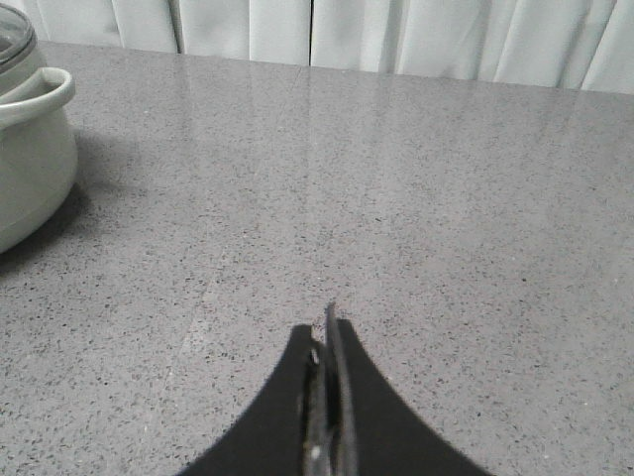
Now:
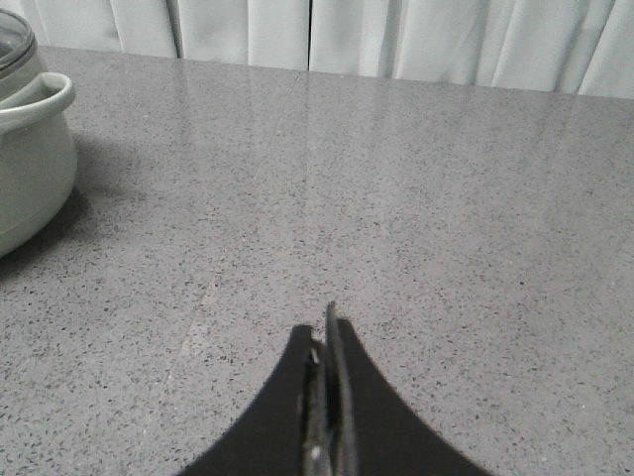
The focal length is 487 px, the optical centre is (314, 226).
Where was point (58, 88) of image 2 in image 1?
[59, 83]
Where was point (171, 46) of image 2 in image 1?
[172, 41]
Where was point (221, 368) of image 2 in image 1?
[222, 365]
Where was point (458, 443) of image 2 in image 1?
[460, 441]
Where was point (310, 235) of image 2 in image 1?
[311, 231]
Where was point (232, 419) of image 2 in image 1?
[233, 416]
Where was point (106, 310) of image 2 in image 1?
[107, 307]
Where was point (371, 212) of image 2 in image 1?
[373, 208]
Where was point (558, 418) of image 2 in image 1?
[560, 416]
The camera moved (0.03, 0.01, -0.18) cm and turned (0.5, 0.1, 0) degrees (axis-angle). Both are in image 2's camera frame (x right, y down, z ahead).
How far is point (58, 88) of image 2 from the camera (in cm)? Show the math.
In image 1: (59, 83)
Lens distortion: small
Without the rotation = (59, 83) rotated by (-0.5, -0.1, 0) degrees = (59, 87)
Disparity in x = 59 − 58 = 1 px, too small to triangulate
Estimated depth ≈ 34.5 cm
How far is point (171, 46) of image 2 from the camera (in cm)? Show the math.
In image 1: (172, 41)
Lens distortion: small
Without the rotation = (172, 41) rotated by (-0.5, -0.1, 0) degrees = (172, 46)
Disparity in x = 172 − 171 = 1 px, too small to triangulate
Estimated depth ≈ 73.0 cm
